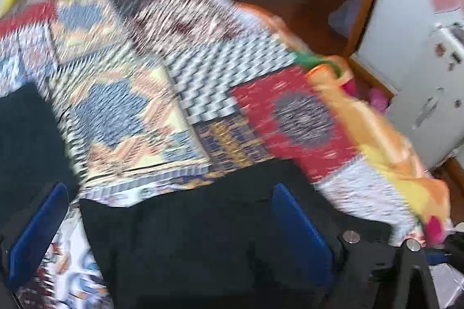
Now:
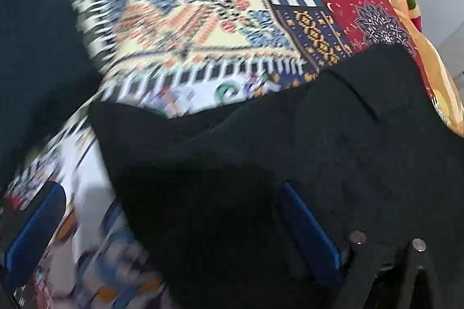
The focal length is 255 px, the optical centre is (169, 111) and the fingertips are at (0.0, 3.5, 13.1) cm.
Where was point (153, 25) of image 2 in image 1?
[105, 158]
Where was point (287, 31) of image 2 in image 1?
[200, 143]
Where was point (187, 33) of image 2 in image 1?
[125, 160]
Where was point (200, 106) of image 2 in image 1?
[130, 202]
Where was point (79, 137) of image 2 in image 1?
[71, 220]
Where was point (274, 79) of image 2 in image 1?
[179, 181]
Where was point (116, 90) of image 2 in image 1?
[87, 195]
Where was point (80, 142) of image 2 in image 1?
[72, 222]
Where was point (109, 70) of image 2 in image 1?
[83, 185]
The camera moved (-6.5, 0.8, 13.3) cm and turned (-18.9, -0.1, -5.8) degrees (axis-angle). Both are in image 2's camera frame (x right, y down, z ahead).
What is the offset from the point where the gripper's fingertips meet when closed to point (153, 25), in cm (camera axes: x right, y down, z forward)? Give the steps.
Match in image 1: (105, 158)
Lens distortion: small
Corrected for the turn = (105, 158) rotated by (18.9, 0.1, 5.8) degrees = (105, 67)
Parallax in x = 105 - 153 = -48 px
Pixels from centre = 105 - 169 = -64 px
Depth = (focal length × move right - pixels from centre × move ahead) / parallax = (255 × (-6.5) - (-64) × 13.3) / (-48) = (-1657.5 - (-851.2)) / (-48) = -806.3 / (-48) = 16.8 cm
Right of the camera ≈ -1.1 cm
Down from the camera ≈ -6.0 cm
From the fingertips = (right, down, depth) - fingertips = (-1.1, -6.0, 16.8) - (0.0, 3.5, 13.1) = (-1.1, -9.5, 3.7) cm
Between the fingers? no
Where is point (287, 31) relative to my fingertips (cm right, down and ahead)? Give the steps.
Match in image 1: (200, 143)
Lens distortion: too large to triangulate
Depth ≈ 21.6 cm
Right of the camera ≈ 11.3 cm
Down from the camera ≈ -7.7 cm
From the fingertips = (right, down, depth) - fingertips = (11.3, -7.7, 21.6) - (0.0, 3.5, 13.1) = (11.3, -11.2, 8.5) cm
Between the fingers? no
